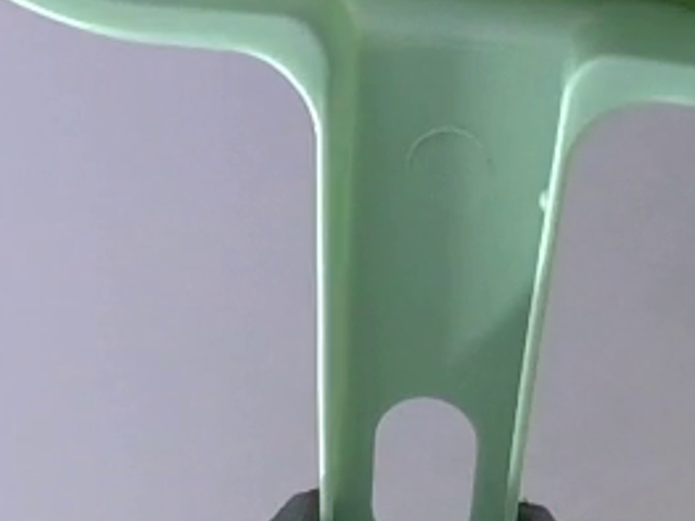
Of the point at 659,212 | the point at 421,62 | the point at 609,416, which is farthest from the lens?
the point at 659,212

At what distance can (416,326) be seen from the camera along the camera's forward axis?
11.9 cm

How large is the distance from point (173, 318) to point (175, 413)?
3.1 cm

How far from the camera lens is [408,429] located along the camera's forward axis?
323 mm

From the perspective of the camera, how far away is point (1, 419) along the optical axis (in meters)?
0.320

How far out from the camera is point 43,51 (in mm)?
364

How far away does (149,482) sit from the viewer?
0.315m

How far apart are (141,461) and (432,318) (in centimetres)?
21.8

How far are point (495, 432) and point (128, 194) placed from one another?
0.243m

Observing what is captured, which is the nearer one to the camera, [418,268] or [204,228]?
[418,268]

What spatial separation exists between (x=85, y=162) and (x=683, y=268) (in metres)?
0.201

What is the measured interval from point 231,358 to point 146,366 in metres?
0.026

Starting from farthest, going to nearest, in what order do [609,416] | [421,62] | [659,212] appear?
[659,212] → [609,416] → [421,62]

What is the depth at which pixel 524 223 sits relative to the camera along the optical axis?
0.371 ft

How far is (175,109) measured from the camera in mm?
359

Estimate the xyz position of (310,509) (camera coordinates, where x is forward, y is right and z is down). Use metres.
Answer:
(0.134, -0.005, 0.032)

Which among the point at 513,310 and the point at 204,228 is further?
the point at 204,228

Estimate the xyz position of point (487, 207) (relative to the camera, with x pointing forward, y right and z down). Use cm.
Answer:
(11.3, 1.5, -0.6)

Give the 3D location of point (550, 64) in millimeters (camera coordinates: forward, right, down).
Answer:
(107, 21, -20)

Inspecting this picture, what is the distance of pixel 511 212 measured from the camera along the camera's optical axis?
113mm

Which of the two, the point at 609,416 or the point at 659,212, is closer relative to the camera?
the point at 609,416

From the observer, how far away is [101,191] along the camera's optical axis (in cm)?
34.7
